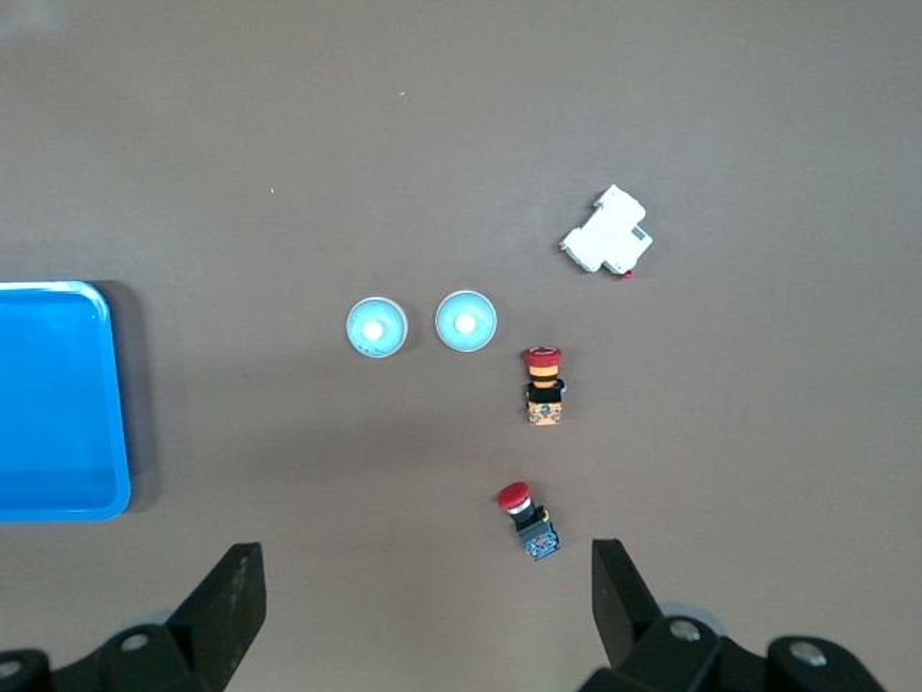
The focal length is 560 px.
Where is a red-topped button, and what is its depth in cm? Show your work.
Location: (513, 496)
Opposite edges: (499, 506), (527, 486)
Span in the image = √((527 − 499)² + (506 − 486)²) = 34 px
Physical span ≈ 3.7 cm
Distance = focal length × physical span ÷ span in the image = 560 × 3.7 ÷ 34 = 60.9 cm
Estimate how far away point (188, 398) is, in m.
0.618
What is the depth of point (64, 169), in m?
0.588
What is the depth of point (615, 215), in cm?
53.9
